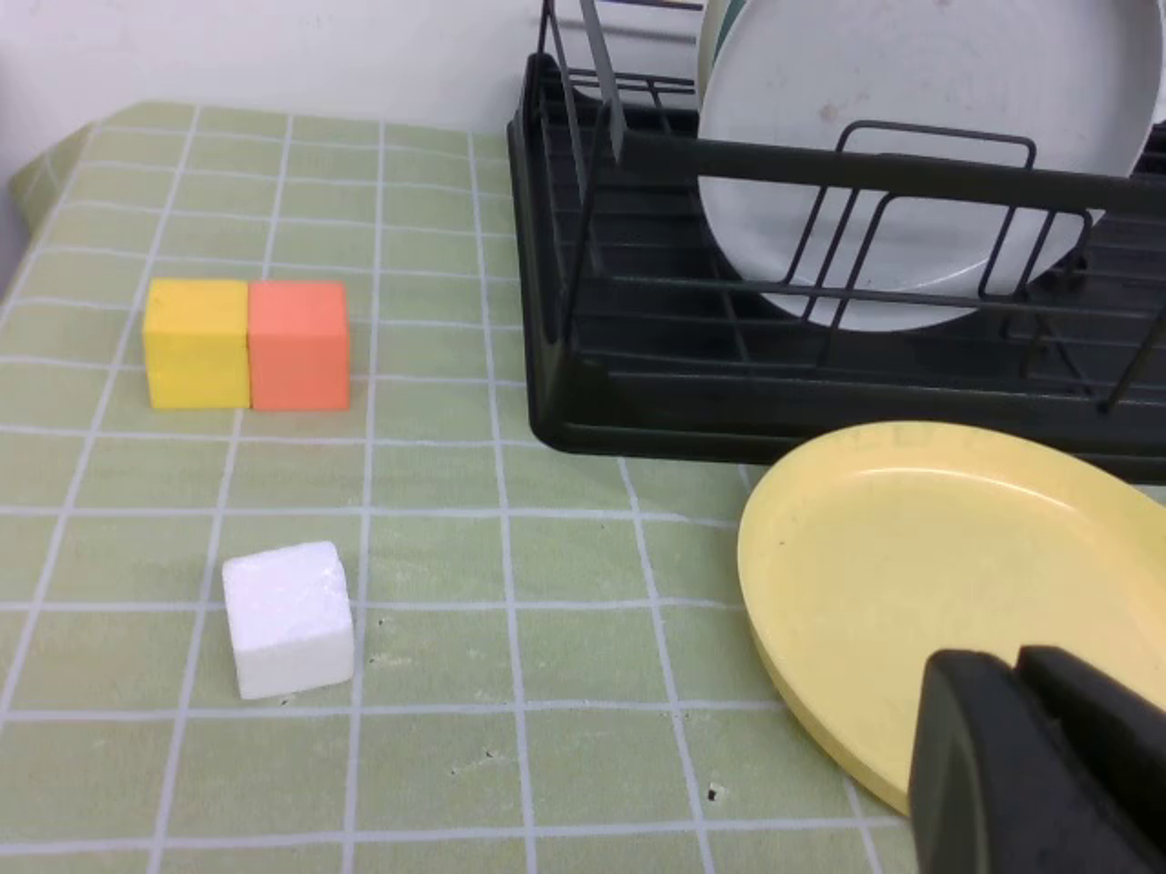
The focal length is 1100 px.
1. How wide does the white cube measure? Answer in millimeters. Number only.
35
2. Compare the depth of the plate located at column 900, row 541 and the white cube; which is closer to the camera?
white cube
